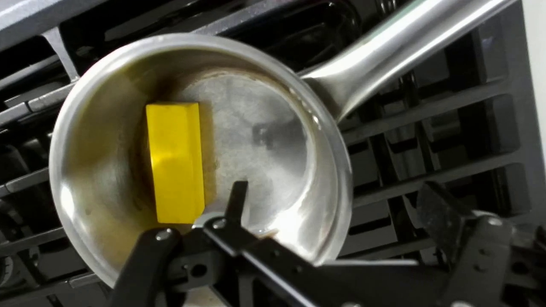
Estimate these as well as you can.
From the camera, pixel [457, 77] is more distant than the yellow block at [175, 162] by 3 cm.
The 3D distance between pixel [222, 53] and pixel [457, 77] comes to 19 cm.
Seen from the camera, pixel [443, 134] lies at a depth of 25 cm.
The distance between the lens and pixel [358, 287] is 8 cm.
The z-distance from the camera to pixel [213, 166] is 24 cm.
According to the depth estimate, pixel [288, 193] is 24 cm from the camera.
